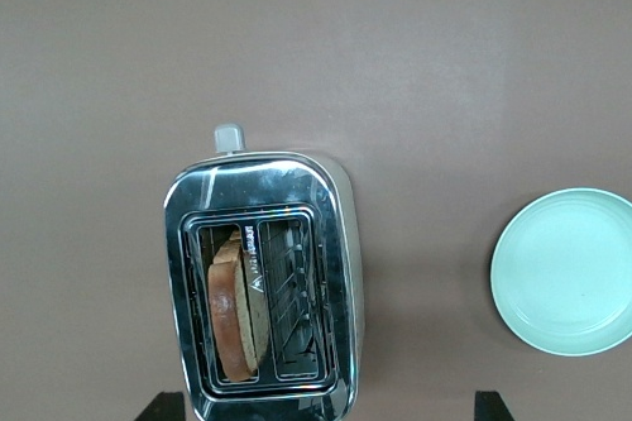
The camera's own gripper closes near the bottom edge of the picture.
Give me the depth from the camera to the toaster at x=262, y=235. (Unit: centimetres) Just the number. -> 41.2
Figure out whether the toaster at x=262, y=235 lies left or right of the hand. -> left
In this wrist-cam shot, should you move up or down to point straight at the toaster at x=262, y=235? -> up
